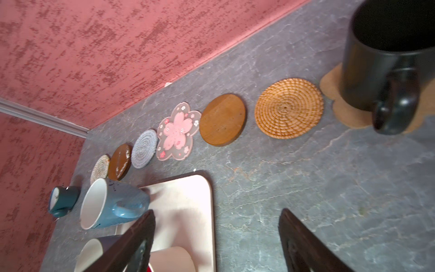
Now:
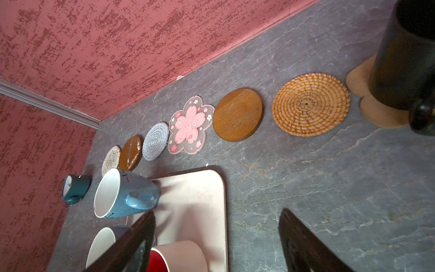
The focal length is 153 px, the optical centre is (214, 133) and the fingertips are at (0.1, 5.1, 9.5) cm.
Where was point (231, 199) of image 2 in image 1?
[217, 202]
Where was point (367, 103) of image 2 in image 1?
[338, 105]
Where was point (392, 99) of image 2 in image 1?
[359, 102]
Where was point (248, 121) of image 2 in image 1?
[233, 125]
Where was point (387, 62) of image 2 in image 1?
[350, 69]
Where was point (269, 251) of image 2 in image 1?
[254, 251]
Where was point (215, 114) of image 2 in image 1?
[201, 120]
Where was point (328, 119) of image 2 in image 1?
[305, 121]
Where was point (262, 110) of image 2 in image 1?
[245, 114]
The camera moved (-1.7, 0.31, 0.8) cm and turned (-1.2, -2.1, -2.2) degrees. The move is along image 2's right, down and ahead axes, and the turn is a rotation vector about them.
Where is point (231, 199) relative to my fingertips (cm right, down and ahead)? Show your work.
In image 1: (217, 202)
Lens distortion: small, but non-square pixels can throw off triangulation
Depth by eye: about 26.5 cm
Right of the camera: about 2.8 cm
Down from the camera: about 10.6 cm
Offset = (right, down, depth) - fingertips = (2.8, 10.6, 26.5) - (0.1, 5.1, 9.5) = (2.7, 5.5, 17.0) cm
If I closed now, would that point be between the fingertips? no
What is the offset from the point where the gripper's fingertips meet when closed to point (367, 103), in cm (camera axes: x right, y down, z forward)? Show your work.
In image 1: (338, 105)
Lens distortion: small
Without the rotation = (338, 105) rotated by (1.2, 2.1, 2.2) degrees = (349, 106)
Parallax in x = 349 - 367 = -18 px
Pixels from centre = 349 - 214 = 135 px
Depth = (focal length * move right - pixels from centre * move ahead) / parallax = (153 * (-1.7) - 135 * 0.8) / (-18) = (-260.1 - 108) / (-18) = -368.1 / (-18) = 20.5 cm
Right of the camera: about 20.6 cm
Down from the camera: about -3.8 cm
Offset = (right, down, depth) - fingertips = (20.6, -3.8, 20.5) - (0.1, 5.1, 9.5) = (20.5, -8.9, 11.0) cm
If I closed now, would that point be between the fingertips? no
